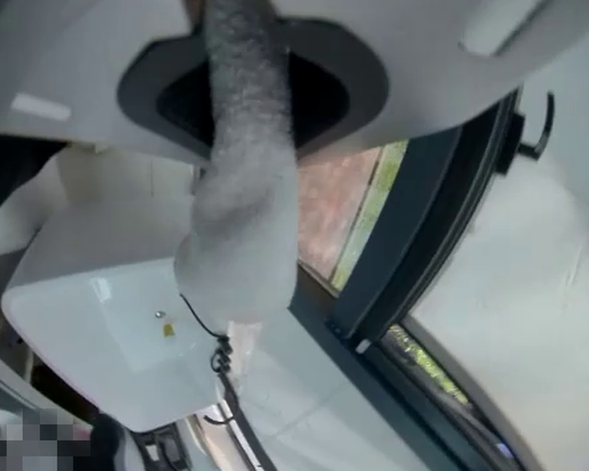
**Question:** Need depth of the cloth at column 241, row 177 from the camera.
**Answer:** 8.8 cm.

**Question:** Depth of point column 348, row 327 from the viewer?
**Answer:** 37.2 cm.

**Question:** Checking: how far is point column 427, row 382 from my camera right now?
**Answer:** 28.1 cm.

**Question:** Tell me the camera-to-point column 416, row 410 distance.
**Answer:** 25.0 cm.

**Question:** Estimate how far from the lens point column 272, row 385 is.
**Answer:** 81.2 cm.

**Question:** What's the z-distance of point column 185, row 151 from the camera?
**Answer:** 7.6 cm.

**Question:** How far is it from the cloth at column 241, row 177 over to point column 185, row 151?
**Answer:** 2.7 cm.

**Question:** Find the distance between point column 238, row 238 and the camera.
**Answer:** 9.0 cm.

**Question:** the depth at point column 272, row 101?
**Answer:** 8.9 cm.

